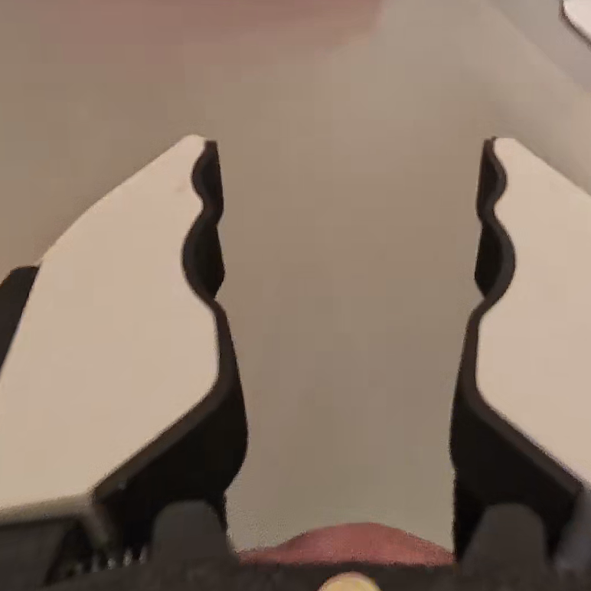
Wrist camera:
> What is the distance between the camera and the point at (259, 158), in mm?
Around 306 millimeters.
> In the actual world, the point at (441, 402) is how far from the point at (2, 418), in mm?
Around 208 millimeters.
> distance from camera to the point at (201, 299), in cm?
Around 8.7 centimeters.
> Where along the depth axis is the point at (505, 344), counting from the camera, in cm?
Around 7.8 centimeters.
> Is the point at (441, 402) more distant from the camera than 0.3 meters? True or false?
False.
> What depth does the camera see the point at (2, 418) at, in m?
Around 0.075 meters.
